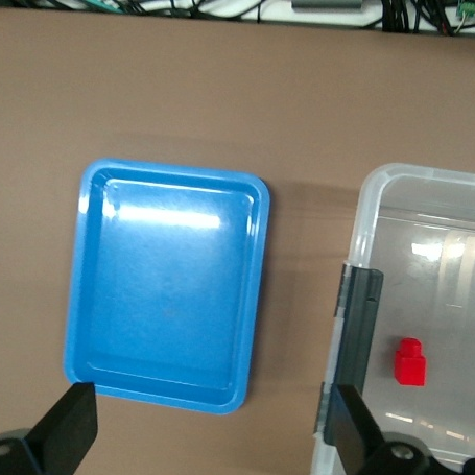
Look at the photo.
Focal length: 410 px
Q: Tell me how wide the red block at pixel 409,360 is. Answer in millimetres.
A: about 37mm
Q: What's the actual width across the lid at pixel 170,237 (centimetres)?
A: about 26.3cm
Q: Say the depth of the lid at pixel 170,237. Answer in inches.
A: about 22.8in
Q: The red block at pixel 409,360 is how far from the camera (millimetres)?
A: about 516mm
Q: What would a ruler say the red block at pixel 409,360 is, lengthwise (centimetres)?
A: about 5.8cm
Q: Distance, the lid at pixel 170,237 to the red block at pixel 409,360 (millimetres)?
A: about 361mm
